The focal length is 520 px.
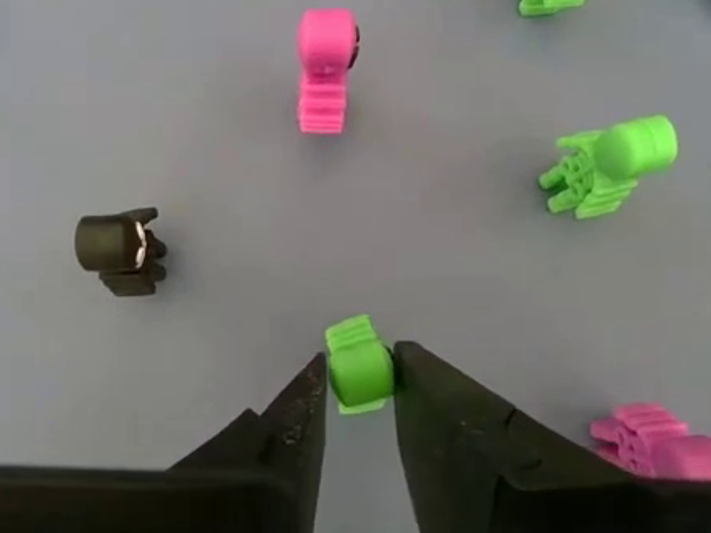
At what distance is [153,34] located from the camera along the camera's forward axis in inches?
5.35

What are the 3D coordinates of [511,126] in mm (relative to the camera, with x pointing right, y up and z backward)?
(40, 36, -141)

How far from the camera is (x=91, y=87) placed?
13.2 centimetres

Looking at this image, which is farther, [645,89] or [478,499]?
[645,89]

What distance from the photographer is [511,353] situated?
13.2cm

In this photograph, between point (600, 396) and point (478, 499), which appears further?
point (600, 396)

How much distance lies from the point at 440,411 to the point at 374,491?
5.9cm

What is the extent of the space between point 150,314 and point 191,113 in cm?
5.3

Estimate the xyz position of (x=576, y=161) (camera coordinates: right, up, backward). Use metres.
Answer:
(0.049, 0.023, -0.123)

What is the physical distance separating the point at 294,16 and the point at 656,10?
97 mm

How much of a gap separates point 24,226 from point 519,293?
0.127 metres

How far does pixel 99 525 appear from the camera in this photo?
33 mm

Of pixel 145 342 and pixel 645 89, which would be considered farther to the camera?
pixel 645 89

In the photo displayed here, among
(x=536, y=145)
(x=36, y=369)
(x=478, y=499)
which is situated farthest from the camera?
(x=536, y=145)

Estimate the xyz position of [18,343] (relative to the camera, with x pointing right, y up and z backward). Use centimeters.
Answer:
(-8.4, -1.9, -12.1)

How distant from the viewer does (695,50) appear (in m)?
0.149

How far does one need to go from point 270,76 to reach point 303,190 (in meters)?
0.033

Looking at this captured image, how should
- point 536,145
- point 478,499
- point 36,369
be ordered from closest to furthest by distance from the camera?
point 478,499 → point 36,369 → point 536,145

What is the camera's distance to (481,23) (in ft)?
0.474

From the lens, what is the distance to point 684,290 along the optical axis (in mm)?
138

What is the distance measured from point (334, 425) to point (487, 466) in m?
0.068

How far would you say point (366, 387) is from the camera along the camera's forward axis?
9.9 centimetres

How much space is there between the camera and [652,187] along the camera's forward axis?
0.465 feet
